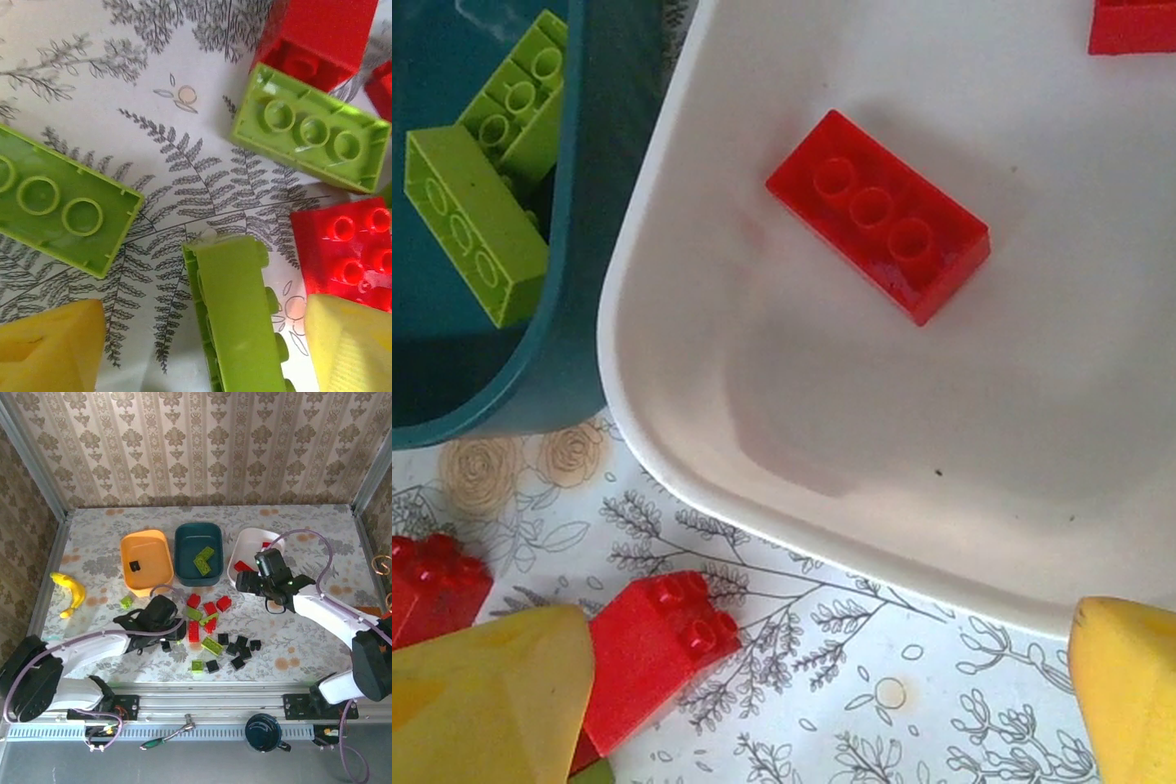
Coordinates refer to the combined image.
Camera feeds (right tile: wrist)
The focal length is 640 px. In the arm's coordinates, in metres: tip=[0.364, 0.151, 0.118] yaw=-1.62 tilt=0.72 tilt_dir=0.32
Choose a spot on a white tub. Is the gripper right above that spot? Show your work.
White tub: pixel (836, 440)
Where the gripper would land: (885, 607)
Gap right in the picture ≈ -0.026 m
Gap up in the picture ≈ 0.044 m
Picture right, in the arm's axes = (cos(yaw), sin(yaw)) = (cos(-1.62), sin(-1.62)) = (-0.049, -0.999)
Picture up, in the arm's axes = (-sin(yaw), cos(yaw)) = (0.999, -0.049)
Move = gap right × picture right + gap up × picture up = -0.026 × (-0.049, -0.999) + 0.044 × (0.999, -0.049) = (0.045, 0.024) m
New position = tip + move = (0.364, 0.151) + (0.045, 0.024) = (0.409, 0.175) m
Distance to move = √(0.045² + 0.024²) = 0.051 m
Lined up (within 0.02 m)? 0.051 ≥ 0.02, so no
